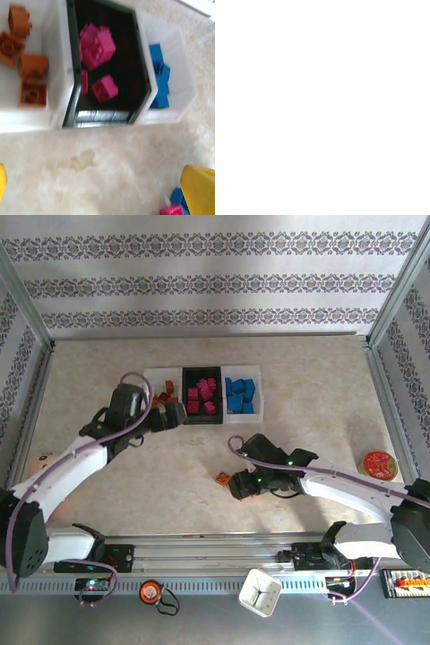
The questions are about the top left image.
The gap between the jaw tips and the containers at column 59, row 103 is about 12.0 cm.
